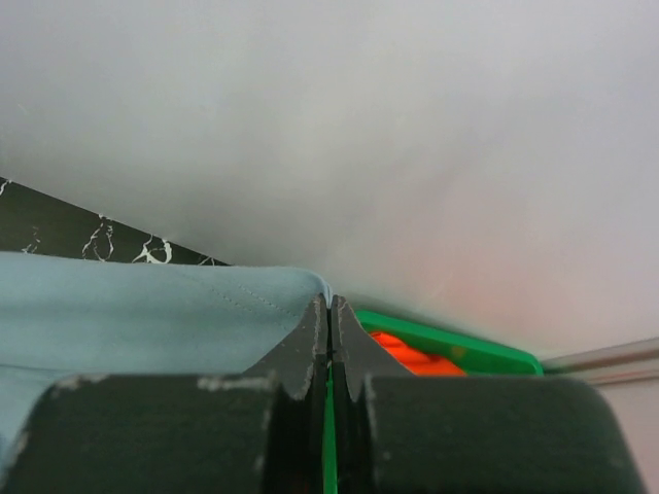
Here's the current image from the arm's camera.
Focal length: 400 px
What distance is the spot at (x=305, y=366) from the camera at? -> 8.3 cm
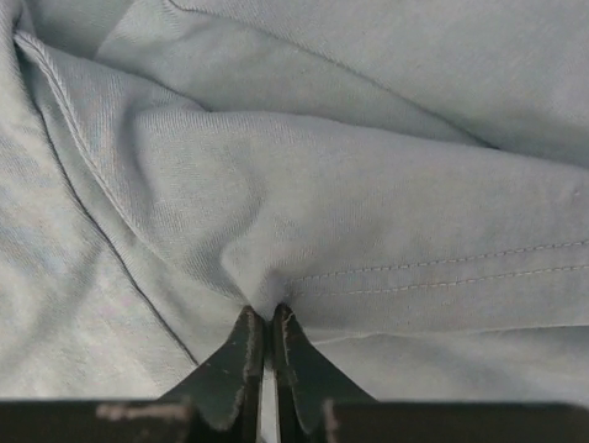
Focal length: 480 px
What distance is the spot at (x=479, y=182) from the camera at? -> 13.5 cm
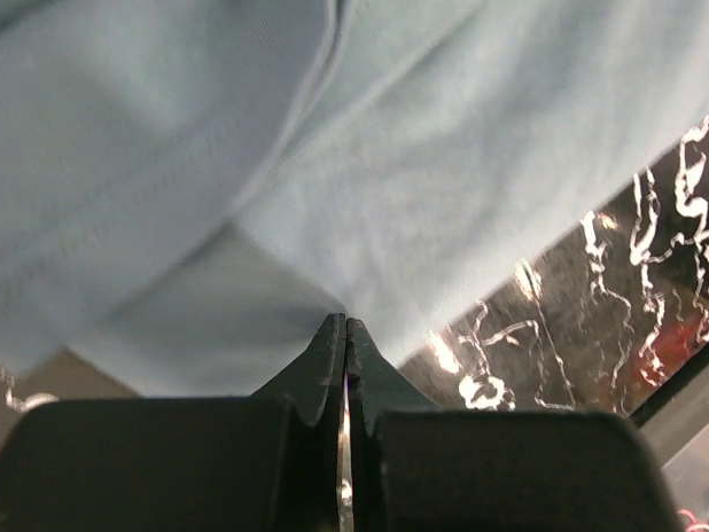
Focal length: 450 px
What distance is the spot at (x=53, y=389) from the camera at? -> 14.1 cm
